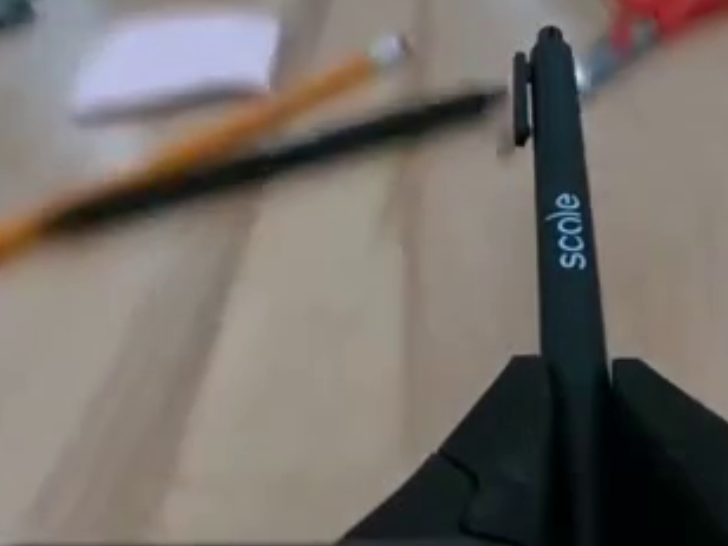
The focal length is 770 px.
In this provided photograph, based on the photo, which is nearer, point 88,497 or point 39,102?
point 88,497

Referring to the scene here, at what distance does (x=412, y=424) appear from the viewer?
0.505 ft

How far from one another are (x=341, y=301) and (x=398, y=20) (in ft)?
0.631

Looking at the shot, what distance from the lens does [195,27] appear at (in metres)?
0.345

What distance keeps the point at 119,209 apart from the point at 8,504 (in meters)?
0.099

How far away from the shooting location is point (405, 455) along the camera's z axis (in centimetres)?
14.9

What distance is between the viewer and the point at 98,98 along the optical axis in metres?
0.309

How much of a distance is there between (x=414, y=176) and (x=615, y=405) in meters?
0.149

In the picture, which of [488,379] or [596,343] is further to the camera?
[488,379]

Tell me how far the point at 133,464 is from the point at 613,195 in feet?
0.439

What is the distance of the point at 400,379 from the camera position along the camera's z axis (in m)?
0.164

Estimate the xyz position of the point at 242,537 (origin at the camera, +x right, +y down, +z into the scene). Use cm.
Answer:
(-2.1, 4.7, 14.3)

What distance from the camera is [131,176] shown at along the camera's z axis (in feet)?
0.854

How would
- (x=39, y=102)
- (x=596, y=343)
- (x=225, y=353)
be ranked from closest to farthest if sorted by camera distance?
(x=596, y=343) < (x=225, y=353) < (x=39, y=102)

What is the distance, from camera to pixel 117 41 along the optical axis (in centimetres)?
34.5

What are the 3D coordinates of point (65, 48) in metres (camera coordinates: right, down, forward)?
(-0.136, -0.105, 0.383)

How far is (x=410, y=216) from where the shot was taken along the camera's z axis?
21.3 cm

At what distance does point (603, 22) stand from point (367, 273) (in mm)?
173

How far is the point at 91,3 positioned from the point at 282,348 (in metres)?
0.326

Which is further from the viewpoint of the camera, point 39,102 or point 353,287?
point 39,102

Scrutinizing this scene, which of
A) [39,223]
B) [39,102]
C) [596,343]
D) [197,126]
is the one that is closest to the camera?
[596,343]

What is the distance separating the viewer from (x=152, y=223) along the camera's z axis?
9.34 inches

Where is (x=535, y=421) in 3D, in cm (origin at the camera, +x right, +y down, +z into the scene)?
(1.9, 1.6, 8.1)
